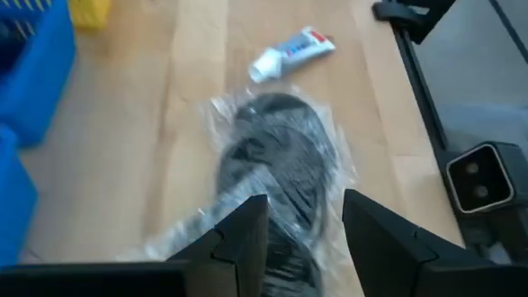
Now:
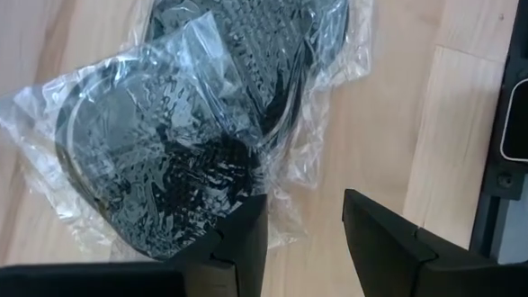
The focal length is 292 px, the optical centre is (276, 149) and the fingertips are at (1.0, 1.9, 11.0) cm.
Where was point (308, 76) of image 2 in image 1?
[327, 191]
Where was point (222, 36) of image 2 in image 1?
[274, 177]
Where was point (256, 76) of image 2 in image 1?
[298, 197]
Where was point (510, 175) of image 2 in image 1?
[475, 224]
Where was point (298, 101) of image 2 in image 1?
[324, 207]
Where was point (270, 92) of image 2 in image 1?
[307, 205]
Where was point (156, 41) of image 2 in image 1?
[227, 191]
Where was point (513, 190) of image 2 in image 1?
[483, 235]
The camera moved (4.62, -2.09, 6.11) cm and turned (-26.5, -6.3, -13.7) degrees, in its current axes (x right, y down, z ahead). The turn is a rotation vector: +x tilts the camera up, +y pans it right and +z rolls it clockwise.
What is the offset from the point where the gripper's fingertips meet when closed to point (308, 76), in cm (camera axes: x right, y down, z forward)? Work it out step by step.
Match in image 1: (327, 191)
Lens distortion: small
Corrected for the turn = (327, 191) rotated by (26.5, 6.3, 13.7) degrees = (368, 69)
Parallax in x = 368 - 308 = 60 px
Pixels from centre = 368 - 276 = 92 px
Depth = (focal length * move right - pixels from centre * move ahead) / parallax = (292 * 4.62 - 92 * 6.11) / 60 = (1349.04 - 562.12) / 60 = 786.92 / 60 = 13.1 cm
Right of the camera = (x - centre x) * depth / focal length = (308 - 276) * 13.1 / 292 = 1.4 cm
Down from the camera = (y - centre y) * depth / focal length = (76 - 149) * 13.1 / 292 = -3.3 cm
Offset = (right, down, depth) - fingertips = (1.4, -3.3, 13.1) - (1.0, 1.9, 11.0) = (0.4, -5.2, 2.1) cm
Between the fingers? no
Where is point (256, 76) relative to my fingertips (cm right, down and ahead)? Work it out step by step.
Match in image 1: (298, 197)
Lens distortion: small
Corrected for the turn = (298, 197) rotated by (26.5, 6.3, 13.7) degrees = (336, 68)
Parallax in x = 336 - 256 = 80 px
Pixels from centre = 336 - 276 = 60 px
Depth = (focal length * move right - pixels from centre * move ahead) / parallax = (292 * 4.62 - 60 * 6.11) / 80 = (1349.04 - 366.6) / 80 = 982.44 / 80 = 12.3 cm
Right of the camera = (x - centre x) * depth / focal length = (256 - 276) * 12.3 / 292 = -0.8 cm
Down from the camera = (y - centre y) * depth / focal length = (76 - 149) * 12.3 / 292 = -3.1 cm
Offset = (right, down, depth) - fingertips = (-0.8, -3.1, 12.3) - (1.0, 1.9, 11.0) = (-1.8, -5.0, 1.3) cm
Between the fingers? no
